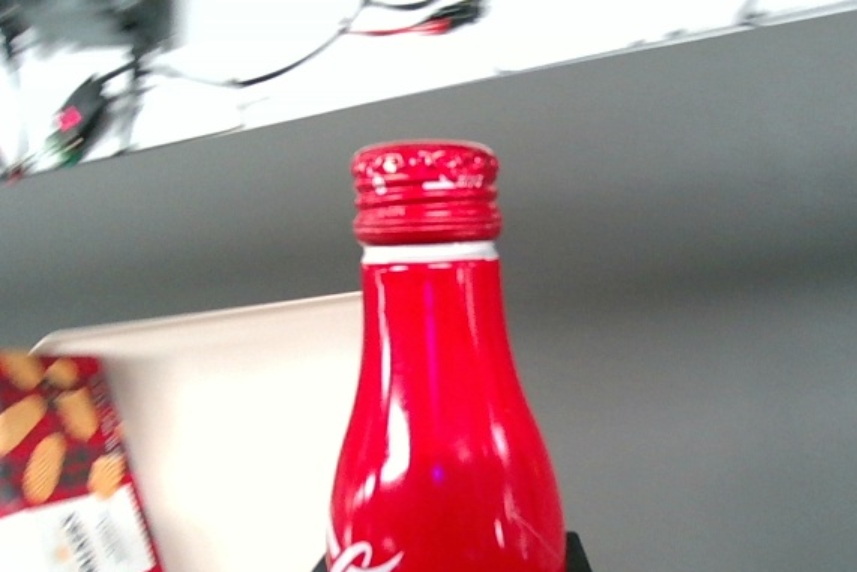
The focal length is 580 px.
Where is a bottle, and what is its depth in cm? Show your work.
Position in the image: (445, 544)
Opposite edges: (347, 430), (538, 430)
Apparent size = 538 - 347 = 191 px
Physical size ≈ 4.1 cm
Depth = focal length · physical size / apparent size = 580 · 4.1 / 191 = 12.5 cm
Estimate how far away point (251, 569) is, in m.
0.49
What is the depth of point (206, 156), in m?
0.50
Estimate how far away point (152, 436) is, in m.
0.50
